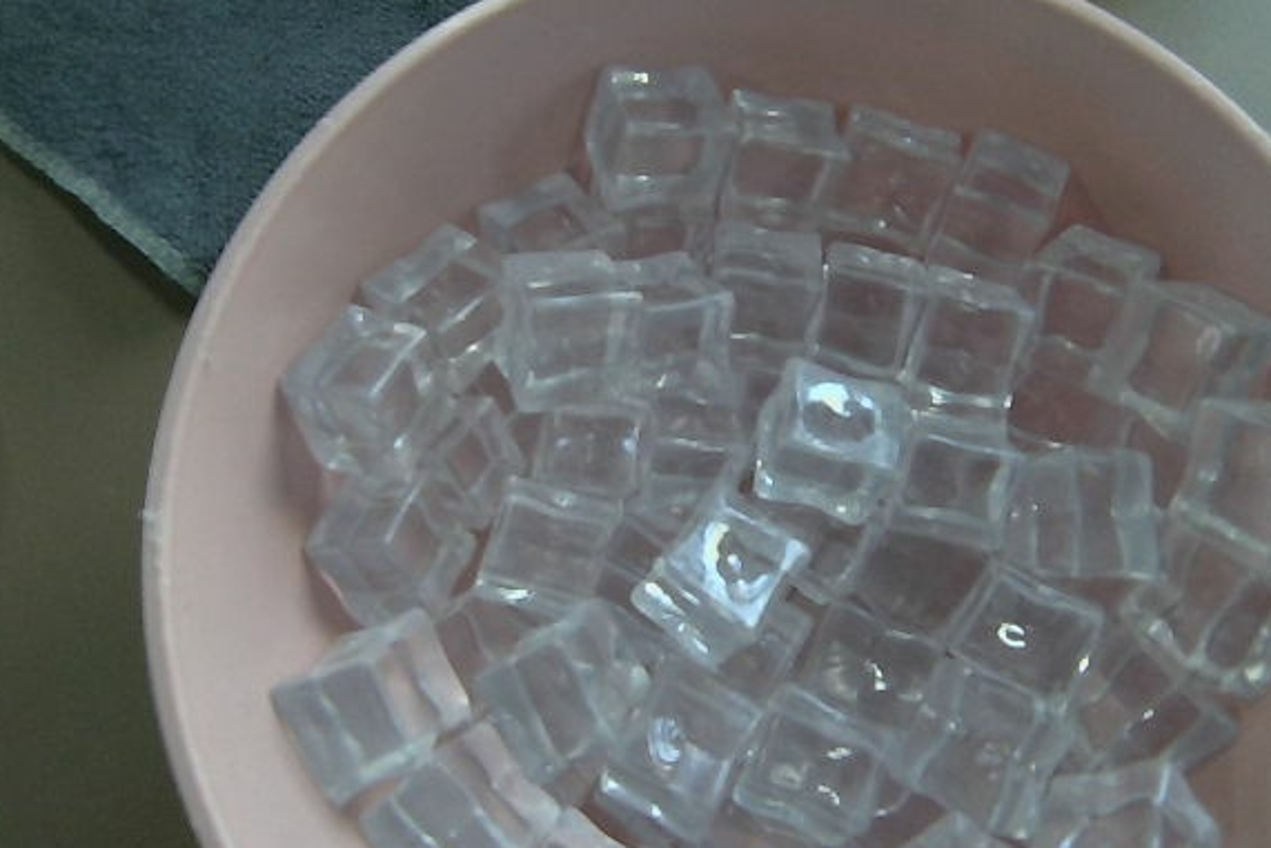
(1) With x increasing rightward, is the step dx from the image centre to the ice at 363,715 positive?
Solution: No
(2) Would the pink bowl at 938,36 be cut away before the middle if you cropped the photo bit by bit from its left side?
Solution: No
